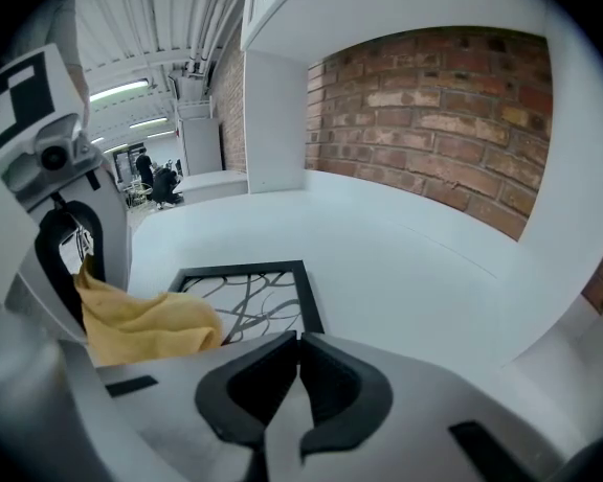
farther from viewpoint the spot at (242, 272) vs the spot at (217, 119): The spot at (217, 119).
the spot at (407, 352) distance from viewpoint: 10.3 cm.
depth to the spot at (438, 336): 11.2 cm.
